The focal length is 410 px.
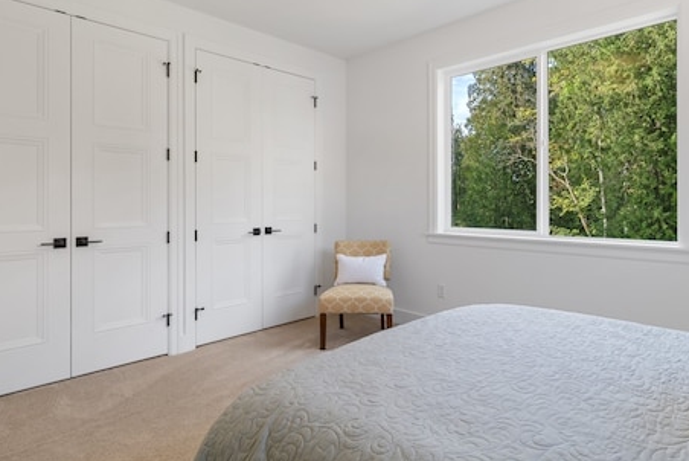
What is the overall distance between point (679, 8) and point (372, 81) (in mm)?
2538

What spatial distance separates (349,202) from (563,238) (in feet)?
7.30

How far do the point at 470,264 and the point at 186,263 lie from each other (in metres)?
2.27

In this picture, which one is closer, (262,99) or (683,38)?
(683,38)

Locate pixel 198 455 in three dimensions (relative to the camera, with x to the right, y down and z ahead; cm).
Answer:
(-36, 57, 114)

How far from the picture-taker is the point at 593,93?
2694 millimetres

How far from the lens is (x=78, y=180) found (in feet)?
9.51

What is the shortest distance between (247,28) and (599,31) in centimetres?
279

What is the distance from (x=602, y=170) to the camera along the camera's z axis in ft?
8.73

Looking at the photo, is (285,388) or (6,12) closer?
(285,388)

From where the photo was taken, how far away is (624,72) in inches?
100

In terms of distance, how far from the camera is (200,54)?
10.9ft

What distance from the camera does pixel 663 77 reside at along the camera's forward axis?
2367mm

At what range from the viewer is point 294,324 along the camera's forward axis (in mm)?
4031

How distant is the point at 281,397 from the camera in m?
1.11

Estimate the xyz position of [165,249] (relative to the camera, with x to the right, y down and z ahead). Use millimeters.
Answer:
(-1331, 130, 3284)

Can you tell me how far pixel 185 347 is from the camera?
11.1 ft

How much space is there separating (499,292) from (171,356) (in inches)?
100

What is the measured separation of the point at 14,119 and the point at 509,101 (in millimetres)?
3386

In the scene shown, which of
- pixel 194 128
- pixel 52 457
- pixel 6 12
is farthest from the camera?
pixel 194 128

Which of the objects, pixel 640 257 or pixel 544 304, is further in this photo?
pixel 544 304

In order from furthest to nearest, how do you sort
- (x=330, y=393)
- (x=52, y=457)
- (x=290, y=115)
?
(x=290, y=115)
(x=52, y=457)
(x=330, y=393)

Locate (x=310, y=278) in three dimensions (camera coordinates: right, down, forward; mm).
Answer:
(-318, 467, 4209)
